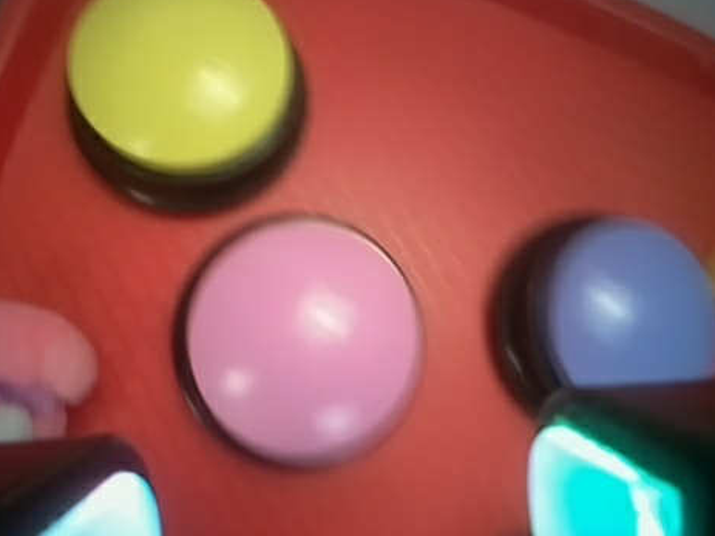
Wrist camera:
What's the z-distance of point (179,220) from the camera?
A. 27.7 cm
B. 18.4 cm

B

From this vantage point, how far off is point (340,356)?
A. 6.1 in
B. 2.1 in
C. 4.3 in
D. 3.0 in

A

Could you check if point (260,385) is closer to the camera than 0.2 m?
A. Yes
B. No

A

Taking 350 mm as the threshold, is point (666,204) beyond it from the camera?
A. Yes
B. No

B

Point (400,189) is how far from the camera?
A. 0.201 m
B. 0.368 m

A

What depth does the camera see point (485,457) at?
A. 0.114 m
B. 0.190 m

B

